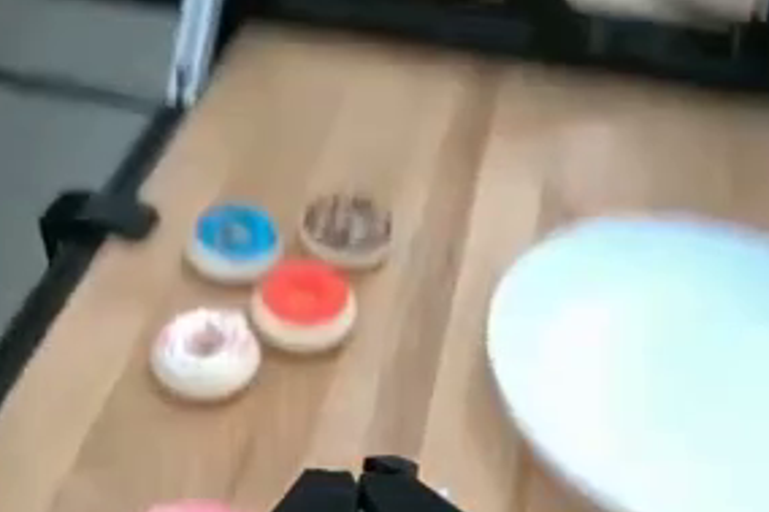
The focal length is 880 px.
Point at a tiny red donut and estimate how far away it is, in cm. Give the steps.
Location: (301, 291)
Endpoints: (258, 292), (350, 292)
Apparent size = 350 - 258 = 92 px
Physical size ≈ 4.3 cm
Depth = focal length * physical size / apparent size = 880 * 4.3 / 92 = 41.1 cm
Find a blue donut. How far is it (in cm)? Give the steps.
Location: (236, 226)
Endpoints: (196, 232), (277, 232)
Apparent size = 277 - 196 = 81 px
Physical size ≈ 4.1 cm
Depth = focal length * physical size / apparent size = 880 * 4.1 / 81 = 44.5 cm
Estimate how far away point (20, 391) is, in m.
0.389
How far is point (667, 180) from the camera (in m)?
0.502
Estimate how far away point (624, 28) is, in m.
0.586
